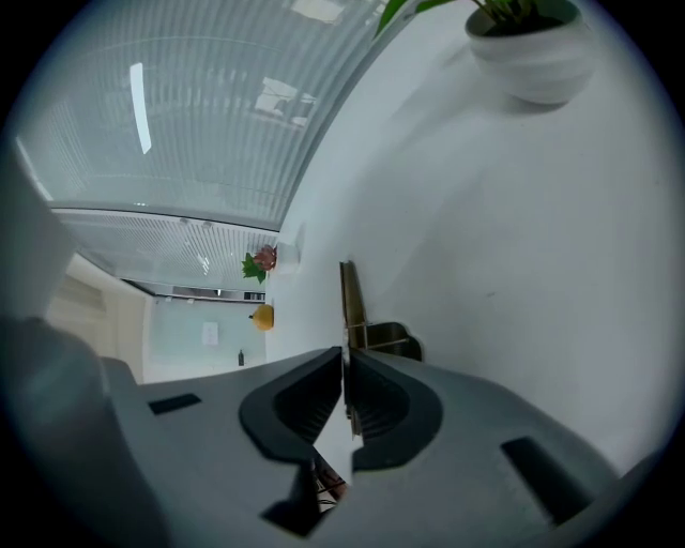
The distance between the lens and the orange at (263,316) is 22 in.
The distance from the camera to the point at (412,207) is 4 in.
From the orange at (263,316) to the point at (345,195) it is 21 in.
In camera coordinates, the point at (458,196) has a depth of 3 in.
Relative to the camera, the point at (307,191) sits at a depth of 13 in.
